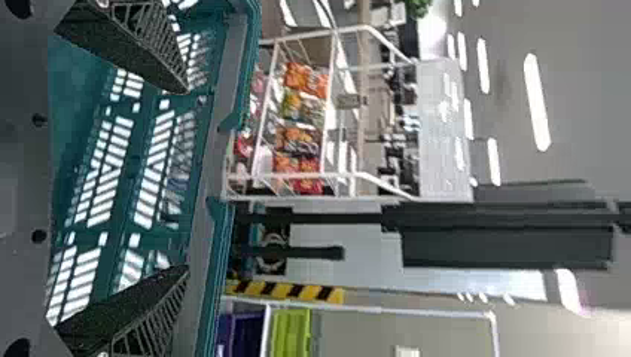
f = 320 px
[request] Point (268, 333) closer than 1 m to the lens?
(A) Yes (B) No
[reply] B
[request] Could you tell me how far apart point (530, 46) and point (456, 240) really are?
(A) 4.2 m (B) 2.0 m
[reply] A
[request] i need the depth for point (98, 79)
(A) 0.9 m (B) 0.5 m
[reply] B
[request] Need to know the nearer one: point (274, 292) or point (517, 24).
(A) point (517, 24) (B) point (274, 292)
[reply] B
